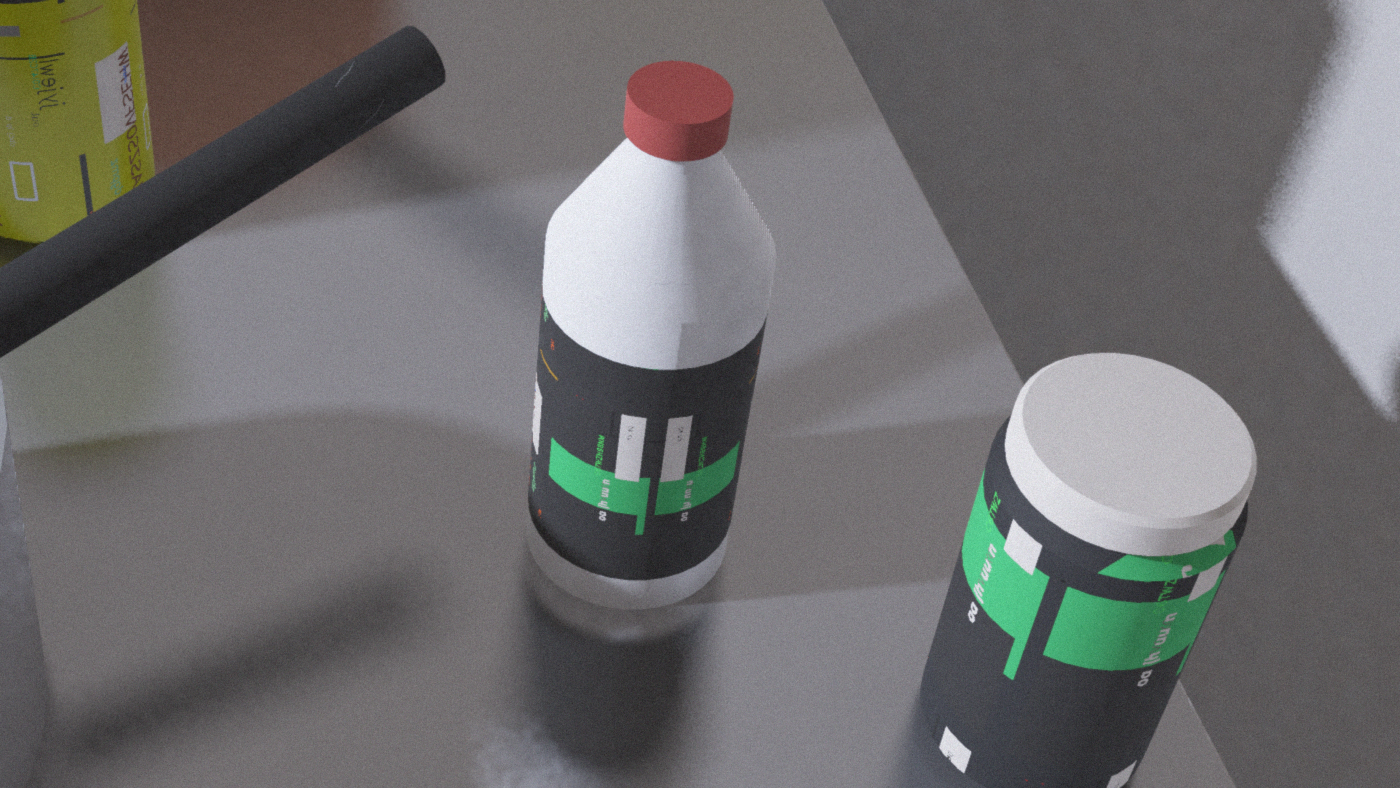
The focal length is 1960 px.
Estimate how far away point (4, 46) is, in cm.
68.1
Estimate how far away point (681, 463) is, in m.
0.61
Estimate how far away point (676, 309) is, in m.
0.56
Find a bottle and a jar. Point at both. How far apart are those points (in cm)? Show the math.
Bottle: pixel (648, 352), depth ≈ 57.1 cm
Jar: pixel (1086, 572), depth ≈ 53.3 cm
Gap across the image ≈ 13.4 cm
Depth gap = 57.1 − 53.3 = 3.8 cm
Straight-line distance = √(gap across the image² + depth gap²) = √(13.4² + 3.8²) = 13.9 cm
